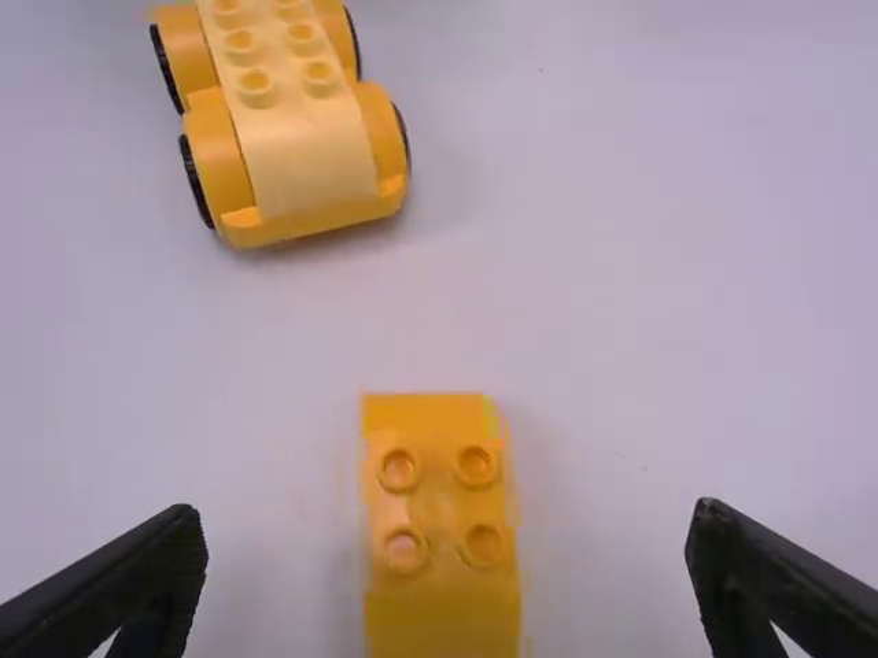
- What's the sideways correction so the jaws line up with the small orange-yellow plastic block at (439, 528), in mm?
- 1 millimeter to the left
